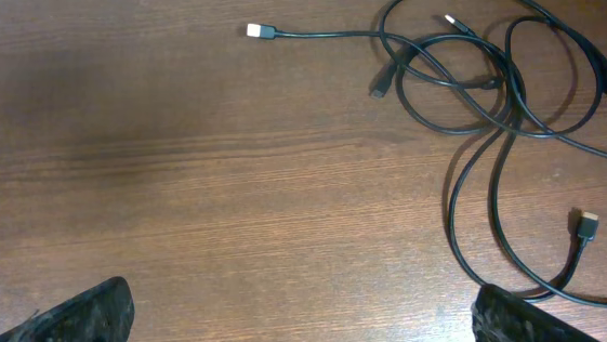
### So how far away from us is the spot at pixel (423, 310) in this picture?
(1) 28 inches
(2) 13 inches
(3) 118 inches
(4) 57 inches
(2)

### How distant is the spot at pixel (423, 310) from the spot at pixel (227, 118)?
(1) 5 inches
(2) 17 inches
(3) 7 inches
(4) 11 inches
(4)

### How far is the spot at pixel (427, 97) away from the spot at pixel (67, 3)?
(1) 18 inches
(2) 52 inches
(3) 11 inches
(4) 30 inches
(1)

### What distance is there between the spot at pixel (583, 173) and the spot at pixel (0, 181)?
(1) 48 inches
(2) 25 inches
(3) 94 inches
(2)

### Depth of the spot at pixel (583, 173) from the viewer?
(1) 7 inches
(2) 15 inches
(2)

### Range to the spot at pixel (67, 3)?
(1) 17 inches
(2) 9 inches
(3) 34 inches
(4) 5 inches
(1)

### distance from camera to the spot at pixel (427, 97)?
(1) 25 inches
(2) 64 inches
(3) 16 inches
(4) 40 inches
(3)

